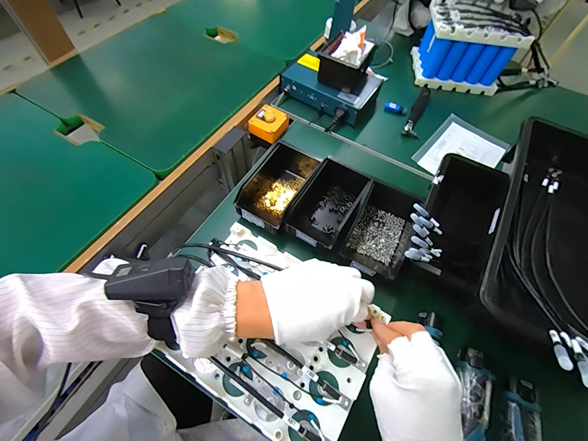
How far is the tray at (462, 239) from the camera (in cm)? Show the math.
Opposite edges: (476, 162), (440, 287)
Real size parallel to the image plane: about 25.2 cm
Size in pixels = sqrt((476 - 440)^2 + (287 - 162)^2) = 130 px
Focal length: about 280 px
Depth = focal length * real size / size in pixels = 280 * 25.2 / 130 = 54.3 cm
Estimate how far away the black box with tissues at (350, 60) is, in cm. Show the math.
Opposite edges: (346, 31), (346, 92)
Real size parallel to the image plane: about 15.3 cm
Size in pixels = 92 - 31 = 61 px
Depth = focal length * real size / size in pixels = 280 * 15.3 / 61 = 70.2 cm
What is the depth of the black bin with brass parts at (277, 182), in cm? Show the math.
Opposite edges: (296, 149), (250, 223)
Real size parallel to the image plane: about 18.0 cm
Size in pixels = sqrt((296 - 250)^2 + (223 - 149)^2) = 87 px
Depth = focal length * real size / size in pixels = 280 * 18.0 / 87 = 57.9 cm
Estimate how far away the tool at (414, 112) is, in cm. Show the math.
Opposite edges: (426, 85), (411, 137)
Real size parallel to the image plane: about 14.7 cm
Size in pixels = sqrt((426 - 411)^2 + (137 - 85)^2) = 54 px
Depth = focal length * real size / size in pixels = 280 * 14.7 / 54 = 76.2 cm
